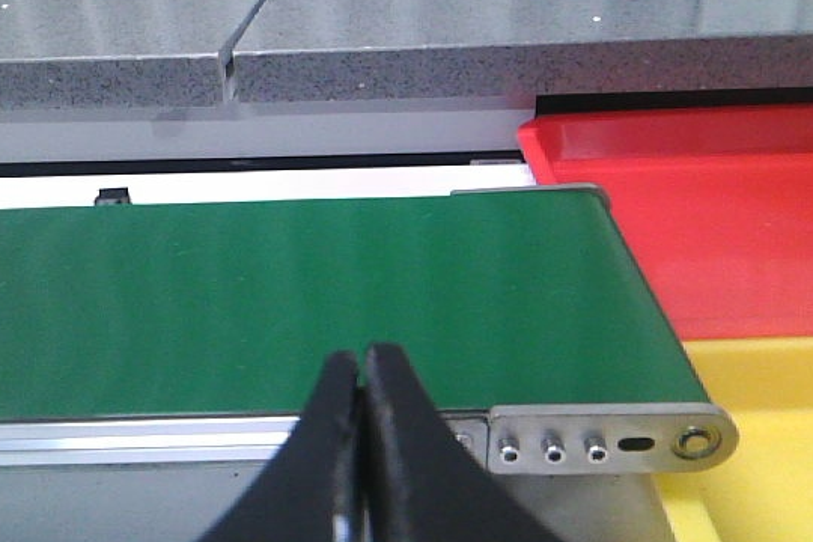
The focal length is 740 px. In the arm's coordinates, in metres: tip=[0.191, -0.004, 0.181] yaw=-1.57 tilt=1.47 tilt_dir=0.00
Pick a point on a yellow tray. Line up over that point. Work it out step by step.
Yellow tray: pixel (782, 464)
Where the gripper would land: below the picture
Offset right in the picture ≈ 0.165 m
Offset up in the picture ≈ 0.139 m
Picture right, in the arm's axes = (cos(yaw), sin(yaw)) = (cos(-1.57), sin(-1.57)) = (0.001, -1.000)
Picture up, in the arm's axes = (-sin(yaw), cos(yaw)) = (1.000, 0.001)
Move = offset right * picture right + offset up * picture up = 0.165 * (0.001, -1.000) + 0.139 * (1.000, 0.001) = (0.139, -0.165) m
Target = tip + move = (0.191, -0.004) + (0.139, -0.165) = (0.330, -0.169) m
Length of the move = sqrt(0.139^2 + (-0.165)^2) = 0.216 m
Lined up before the move (within 0.02 m)? 0.216 >= 0.02, so no
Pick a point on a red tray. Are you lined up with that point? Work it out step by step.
Red tray: pixel (693, 205)
Where the gripper would land: below the picture
Offset right in the picture ≈ 0.213 m
Offset up in the picture ≈ 0.353 m
Picture right, in the arm's axes = (cos(yaw), sin(yaw)) = (cos(-1.57), sin(-1.57)) = (0.001, -1.000)
Picture up, in the arm's axes = (-sin(yaw), cos(yaw)) = (1.000, 0.001)
Move = offset right * picture right + offset up * picture up = 0.213 * (0.001, -1.000) + 0.353 * (1.000, 0.001) = (0.353, -0.213) m
Target = tip + move = (0.191, -0.004) + (0.353, -0.213) = (0.544, -0.217) m
Length of the move = sqrt(0.353^2 + (-0.213)^2) = 0.412 m
Lined up (within 0.02 m)? 0.412 >= 0.02, so no
